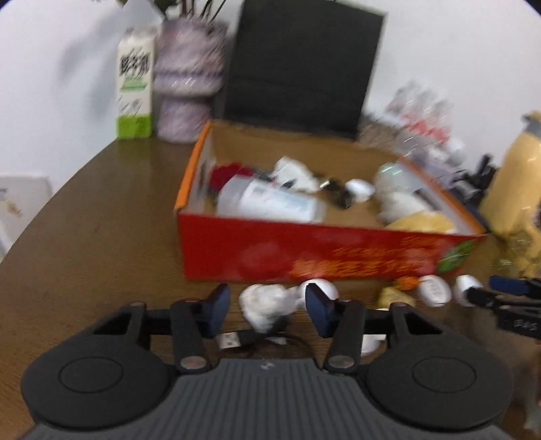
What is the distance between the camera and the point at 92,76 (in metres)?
0.41

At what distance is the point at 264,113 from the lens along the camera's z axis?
1.375 feet

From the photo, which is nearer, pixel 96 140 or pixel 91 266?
pixel 91 266

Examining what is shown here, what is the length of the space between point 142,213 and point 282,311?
18.9cm

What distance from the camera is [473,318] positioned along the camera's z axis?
20.6 cm

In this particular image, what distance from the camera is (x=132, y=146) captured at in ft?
1.33

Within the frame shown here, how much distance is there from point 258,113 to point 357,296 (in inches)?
13.71

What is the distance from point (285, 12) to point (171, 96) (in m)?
0.25

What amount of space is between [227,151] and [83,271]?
25.8 cm

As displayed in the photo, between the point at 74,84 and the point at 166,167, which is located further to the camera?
the point at 74,84

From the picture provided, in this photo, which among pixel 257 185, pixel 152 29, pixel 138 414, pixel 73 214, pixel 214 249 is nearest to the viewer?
pixel 138 414

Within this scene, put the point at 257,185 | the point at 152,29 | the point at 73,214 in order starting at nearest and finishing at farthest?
the point at 257,185, the point at 73,214, the point at 152,29

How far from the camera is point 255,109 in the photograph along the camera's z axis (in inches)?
16.26

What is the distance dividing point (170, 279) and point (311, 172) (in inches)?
11.22

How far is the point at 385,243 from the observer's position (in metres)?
0.19

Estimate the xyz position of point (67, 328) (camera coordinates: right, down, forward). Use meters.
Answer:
(-0.154, 0.078, 0.135)

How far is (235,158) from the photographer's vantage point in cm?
36.9

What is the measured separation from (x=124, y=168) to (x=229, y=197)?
0.24 m

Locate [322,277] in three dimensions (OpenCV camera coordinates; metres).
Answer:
(0.046, 0.045, 0.214)

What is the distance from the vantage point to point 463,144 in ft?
1.86

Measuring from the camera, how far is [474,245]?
223 millimetres

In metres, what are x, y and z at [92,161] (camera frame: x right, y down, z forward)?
(-0.298, -0.110, 0.341)

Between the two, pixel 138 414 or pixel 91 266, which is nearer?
pixel 138 414
